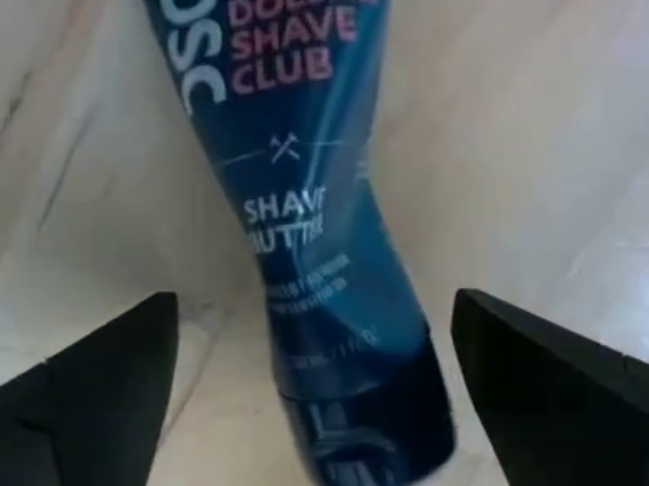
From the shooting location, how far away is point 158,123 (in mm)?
101

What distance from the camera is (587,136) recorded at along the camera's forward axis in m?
0.118

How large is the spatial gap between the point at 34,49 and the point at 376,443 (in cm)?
9.0

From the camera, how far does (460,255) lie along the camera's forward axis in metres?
0.120

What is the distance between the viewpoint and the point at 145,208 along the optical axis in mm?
104

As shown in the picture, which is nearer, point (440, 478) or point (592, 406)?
point (592, 406)

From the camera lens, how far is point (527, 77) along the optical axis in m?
0.112

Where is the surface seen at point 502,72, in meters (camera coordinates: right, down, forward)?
(0.035, -0.034, 0.111)

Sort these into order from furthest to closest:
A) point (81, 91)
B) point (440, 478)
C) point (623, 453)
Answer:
1. point (440, 478)
2. point (81, 91)
3. point (623, 453)

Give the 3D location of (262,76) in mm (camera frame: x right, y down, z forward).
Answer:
(-9, -25, 81)

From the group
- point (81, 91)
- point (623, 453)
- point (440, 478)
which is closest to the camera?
point (623, 453)

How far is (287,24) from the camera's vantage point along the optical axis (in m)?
0.082

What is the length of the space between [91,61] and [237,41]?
0.032m

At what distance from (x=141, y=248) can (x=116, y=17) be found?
4.3cm

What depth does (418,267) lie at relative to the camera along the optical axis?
0.119 meters

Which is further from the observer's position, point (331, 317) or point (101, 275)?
point (101, 275)

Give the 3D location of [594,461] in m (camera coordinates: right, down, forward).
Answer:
(0.034, 0.027, 0.072)

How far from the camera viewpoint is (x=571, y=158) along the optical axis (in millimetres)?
119

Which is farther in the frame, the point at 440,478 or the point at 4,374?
the point at 440,478

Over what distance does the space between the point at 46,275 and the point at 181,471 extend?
0.174 ft

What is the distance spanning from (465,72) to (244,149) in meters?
0.052

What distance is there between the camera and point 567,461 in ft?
0.254

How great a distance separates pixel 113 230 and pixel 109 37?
1.42 inches
